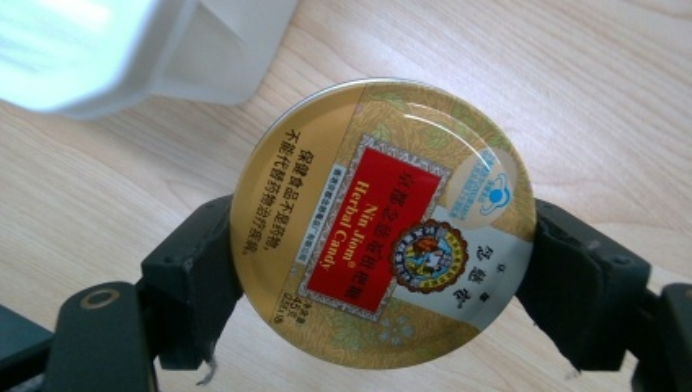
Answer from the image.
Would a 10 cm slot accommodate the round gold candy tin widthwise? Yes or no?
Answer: yes
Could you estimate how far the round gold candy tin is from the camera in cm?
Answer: 7.8 cm
